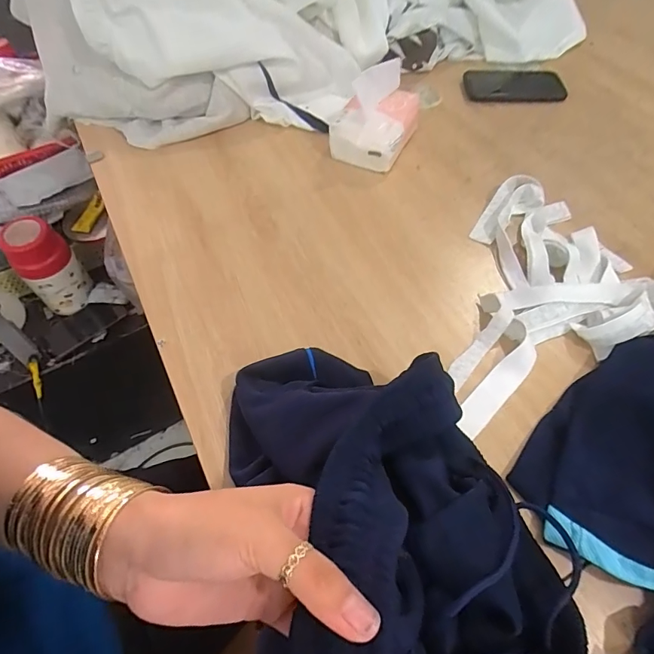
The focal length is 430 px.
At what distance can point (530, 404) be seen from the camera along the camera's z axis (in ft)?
1.306

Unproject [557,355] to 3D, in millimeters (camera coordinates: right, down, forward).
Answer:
(228, 28, 427)

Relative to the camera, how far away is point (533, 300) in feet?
1.476

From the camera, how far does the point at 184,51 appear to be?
0.556 m

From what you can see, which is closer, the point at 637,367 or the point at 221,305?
the point at 637,367

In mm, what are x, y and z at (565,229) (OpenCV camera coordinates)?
(290, -119, 526)

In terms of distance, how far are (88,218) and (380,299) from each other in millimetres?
751

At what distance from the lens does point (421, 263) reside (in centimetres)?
49.3

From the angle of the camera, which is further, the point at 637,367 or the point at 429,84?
the point at 429,84

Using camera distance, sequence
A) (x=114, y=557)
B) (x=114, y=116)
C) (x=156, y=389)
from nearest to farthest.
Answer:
(x=114, y=557) < (x=114, y=116) < (x=156, y=389)

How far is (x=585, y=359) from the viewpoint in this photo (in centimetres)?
42.5

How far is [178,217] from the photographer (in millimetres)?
544

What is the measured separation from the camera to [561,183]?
22.11 inches

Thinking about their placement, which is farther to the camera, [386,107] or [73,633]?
[386,107]

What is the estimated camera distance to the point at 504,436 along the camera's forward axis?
38.3 cm

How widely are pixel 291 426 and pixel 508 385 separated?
21.4cm

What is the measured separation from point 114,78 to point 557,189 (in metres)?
0.624

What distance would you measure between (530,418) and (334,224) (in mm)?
302

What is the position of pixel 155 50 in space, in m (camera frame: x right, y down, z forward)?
(-0.221, -0.357, 0.557)

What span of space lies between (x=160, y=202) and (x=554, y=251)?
1.592ft

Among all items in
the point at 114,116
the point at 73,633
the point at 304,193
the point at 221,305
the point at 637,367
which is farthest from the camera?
the point at 114,116

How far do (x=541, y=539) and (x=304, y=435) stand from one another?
203mm

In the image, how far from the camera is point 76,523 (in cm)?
20.7
